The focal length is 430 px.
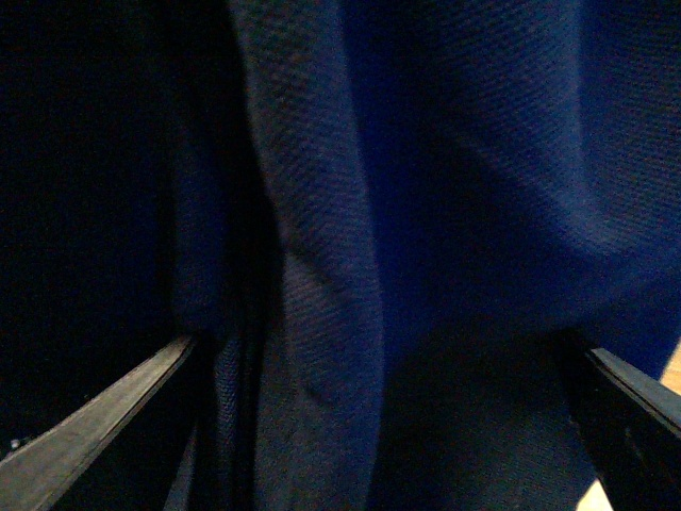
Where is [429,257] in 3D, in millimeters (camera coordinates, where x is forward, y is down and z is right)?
(80, -1, 17)

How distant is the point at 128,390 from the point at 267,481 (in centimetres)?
4.0

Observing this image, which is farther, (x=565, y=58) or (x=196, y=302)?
(x=196, y=302)

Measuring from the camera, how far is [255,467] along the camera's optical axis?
0.319 feet

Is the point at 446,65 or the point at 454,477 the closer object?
the point at 446,65

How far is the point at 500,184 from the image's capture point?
68mm

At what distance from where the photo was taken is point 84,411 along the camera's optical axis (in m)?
0.068

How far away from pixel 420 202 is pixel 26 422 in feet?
0.327

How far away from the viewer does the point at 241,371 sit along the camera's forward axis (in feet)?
0.303

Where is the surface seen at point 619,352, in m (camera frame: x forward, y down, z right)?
(0.097, 0.021, 0.064)

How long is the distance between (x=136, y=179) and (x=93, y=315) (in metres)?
0.032

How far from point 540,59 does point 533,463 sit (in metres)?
0.091

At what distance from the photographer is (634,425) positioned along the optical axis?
2.99 inches

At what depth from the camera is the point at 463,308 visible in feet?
0.287

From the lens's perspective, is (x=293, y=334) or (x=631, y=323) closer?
(x=293, y=334)

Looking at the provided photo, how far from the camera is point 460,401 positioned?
0.101 meters

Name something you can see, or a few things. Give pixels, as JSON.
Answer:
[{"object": "fabric", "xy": [448, 193]}]

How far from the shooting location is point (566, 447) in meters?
0.102
